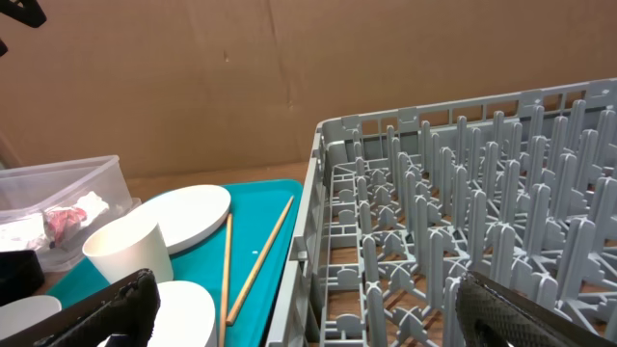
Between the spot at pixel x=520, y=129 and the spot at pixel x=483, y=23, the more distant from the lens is the spot at pixel x=483, y=23.
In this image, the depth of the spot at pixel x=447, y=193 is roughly 39.3 cm.
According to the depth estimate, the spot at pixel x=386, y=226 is 38.7 cm from the camera.
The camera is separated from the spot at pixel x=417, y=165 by 51.1 cm.
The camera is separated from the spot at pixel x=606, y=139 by 40.4 cm.
